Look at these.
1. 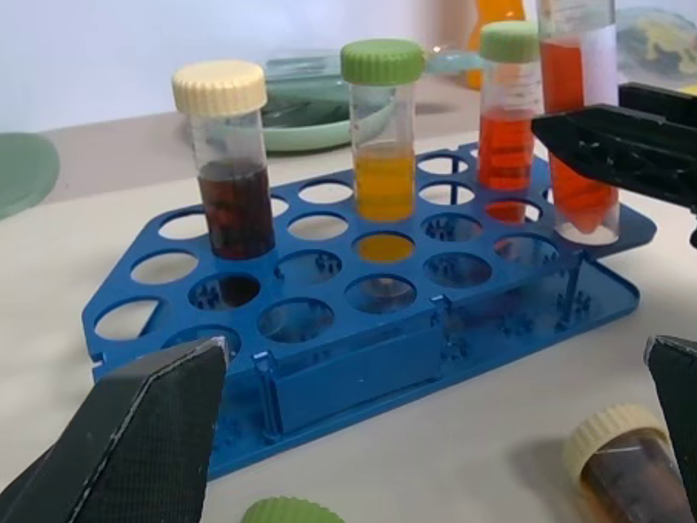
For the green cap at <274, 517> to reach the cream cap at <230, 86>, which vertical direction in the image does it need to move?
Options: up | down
up

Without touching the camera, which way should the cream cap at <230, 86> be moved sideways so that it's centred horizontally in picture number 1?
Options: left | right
right

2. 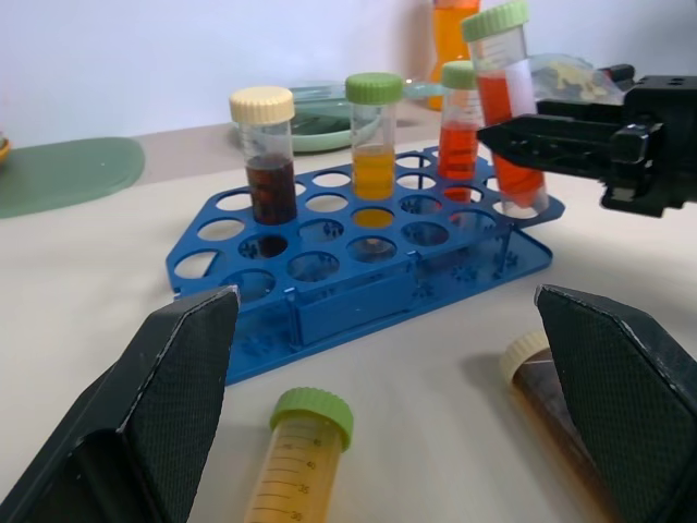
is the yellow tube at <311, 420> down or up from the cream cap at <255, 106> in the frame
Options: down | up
down

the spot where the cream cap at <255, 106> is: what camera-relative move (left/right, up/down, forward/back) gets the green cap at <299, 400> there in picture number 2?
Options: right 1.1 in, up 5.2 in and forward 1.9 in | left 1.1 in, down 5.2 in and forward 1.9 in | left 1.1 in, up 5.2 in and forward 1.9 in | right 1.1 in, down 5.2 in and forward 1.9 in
left 1.1 in, up 5.2 in and forward 1.9 in

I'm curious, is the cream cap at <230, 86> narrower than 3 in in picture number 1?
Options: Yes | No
Yes

